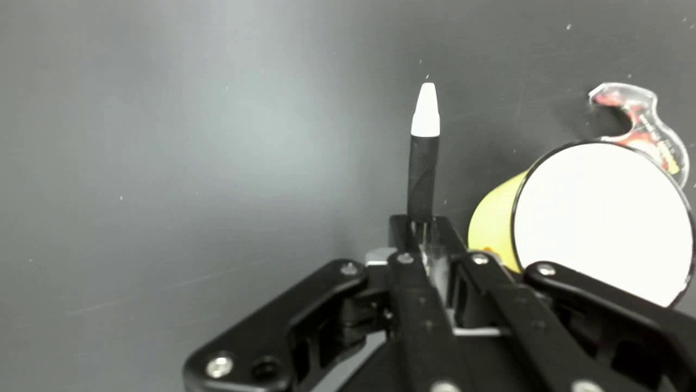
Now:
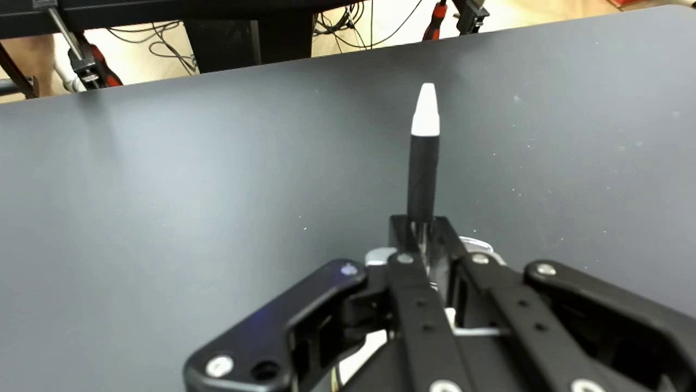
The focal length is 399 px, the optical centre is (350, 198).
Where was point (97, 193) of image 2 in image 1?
[190, 39]
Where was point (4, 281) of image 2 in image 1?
[122, 140]
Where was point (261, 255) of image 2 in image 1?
[380, 109]
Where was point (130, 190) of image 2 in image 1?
[224, 34]
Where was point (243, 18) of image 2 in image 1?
out of view
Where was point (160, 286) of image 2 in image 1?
[278, 144]
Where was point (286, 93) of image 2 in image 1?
out of view
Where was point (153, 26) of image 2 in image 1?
out of view
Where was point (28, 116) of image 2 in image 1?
out of view
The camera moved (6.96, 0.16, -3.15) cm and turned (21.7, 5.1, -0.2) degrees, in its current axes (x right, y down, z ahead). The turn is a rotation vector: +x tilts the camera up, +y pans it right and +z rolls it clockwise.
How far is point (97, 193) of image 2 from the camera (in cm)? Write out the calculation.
In image 1: (190, 39)
Lens distortion: small
Without the rotation = (190, 39) rotated by (-21.7, -5.1, 0.2) degrees = (161, 194)
Shift in x = 161 − 97 = 64 px
Pixels from centre = 161 − 350 = -189 px
Depth = (focal length × move right − pixels from centre × move ahead) ÷ shift = (399 × 6.96 − (-189) × (-3.15)) ÷ 64 = (2777.04 − 595.35) ÷ 64 = 2181.69 ÷ 64 = 34.1 cm
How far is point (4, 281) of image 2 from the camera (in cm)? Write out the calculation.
In image 1: (122, 140)
Lens distortion: small
Without the rotation = (122, 140) rotated by (-21.7, -5.1, 0.2) degrees = (67, 294)
Shift in x = 67 − 4 = 63 px
Pixels from centre = 67 − 350 = -283 px
Depth = (focal length × move right − pixels from centre × move ahead) ÷ shift = (399 × 6.96 − (-283) × (-3.15)) ÷ 63 = (2777.04 − 891.45) ÷ 63 = 1885.59 ÷ 63 = 29.9 cm
